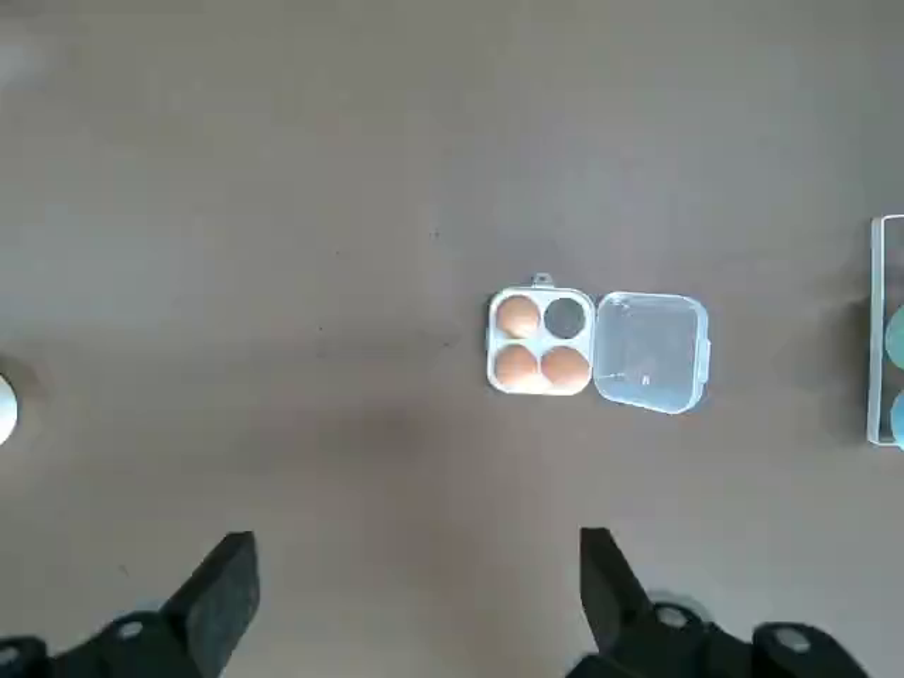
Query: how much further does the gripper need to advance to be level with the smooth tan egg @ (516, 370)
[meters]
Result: 0.371 m
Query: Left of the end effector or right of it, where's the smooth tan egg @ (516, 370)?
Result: right
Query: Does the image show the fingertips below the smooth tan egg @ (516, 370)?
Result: yes
